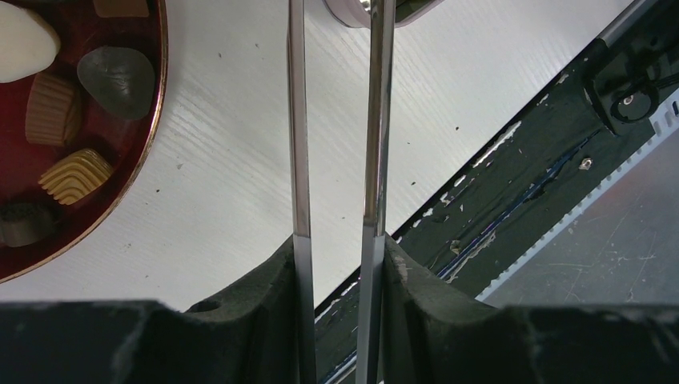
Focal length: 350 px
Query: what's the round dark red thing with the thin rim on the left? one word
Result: plate
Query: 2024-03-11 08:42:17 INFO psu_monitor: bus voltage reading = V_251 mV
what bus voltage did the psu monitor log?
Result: the logged bus voltage was V_251 mV.
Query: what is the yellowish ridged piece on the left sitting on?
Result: the dark red plate
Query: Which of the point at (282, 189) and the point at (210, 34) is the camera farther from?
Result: The point at (282, 189).
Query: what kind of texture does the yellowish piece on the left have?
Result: wavy parallel ridges
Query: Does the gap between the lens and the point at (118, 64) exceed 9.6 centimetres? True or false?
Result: True.
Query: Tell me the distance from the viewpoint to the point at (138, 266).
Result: 23.0 centimetres.
